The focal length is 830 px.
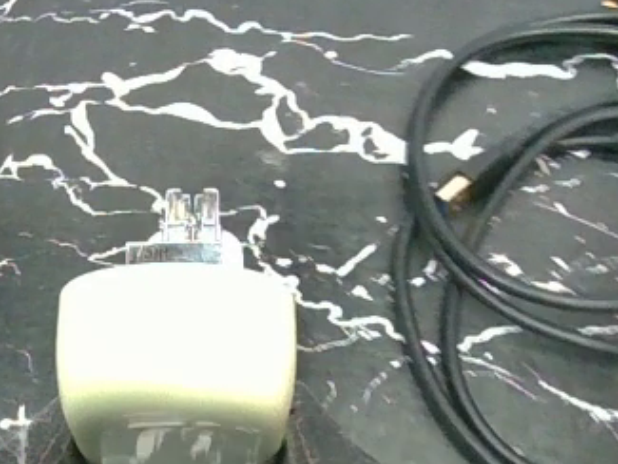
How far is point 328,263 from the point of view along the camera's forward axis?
29.4 cm

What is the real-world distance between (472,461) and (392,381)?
36 millimetres

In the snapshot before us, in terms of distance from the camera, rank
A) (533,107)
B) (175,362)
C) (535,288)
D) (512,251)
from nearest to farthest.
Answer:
(175,362)
(535,288)
(512,251)
(533,107)

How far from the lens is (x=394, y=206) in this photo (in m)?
0.305

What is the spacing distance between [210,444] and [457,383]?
170 millimetres

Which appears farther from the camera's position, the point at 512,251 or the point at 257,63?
the point at 257,63

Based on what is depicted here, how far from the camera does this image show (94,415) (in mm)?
110

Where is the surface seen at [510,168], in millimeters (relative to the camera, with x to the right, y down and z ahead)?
(71, -22, 303)

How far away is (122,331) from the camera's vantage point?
0.355 ft

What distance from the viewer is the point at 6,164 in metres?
0.310

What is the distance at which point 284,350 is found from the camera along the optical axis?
11.3 centimetres

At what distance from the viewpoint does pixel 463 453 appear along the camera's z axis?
10.43 inches

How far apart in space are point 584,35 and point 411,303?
5.09 inches

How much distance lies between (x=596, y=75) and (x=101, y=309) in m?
0.271

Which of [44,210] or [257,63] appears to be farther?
[257,63]

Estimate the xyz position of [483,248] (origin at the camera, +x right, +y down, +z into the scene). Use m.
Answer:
(0.061, 0.006, 0.298)

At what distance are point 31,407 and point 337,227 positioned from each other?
0.408 ft

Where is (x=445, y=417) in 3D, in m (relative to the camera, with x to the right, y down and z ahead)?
(0.043, 0.059, 0.262)

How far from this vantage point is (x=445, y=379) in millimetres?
273

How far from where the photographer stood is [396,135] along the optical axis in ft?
1.044

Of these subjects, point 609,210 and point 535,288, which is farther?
point 609,210

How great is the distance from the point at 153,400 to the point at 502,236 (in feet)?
0.696

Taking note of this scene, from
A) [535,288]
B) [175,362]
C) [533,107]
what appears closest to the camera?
[175,362]
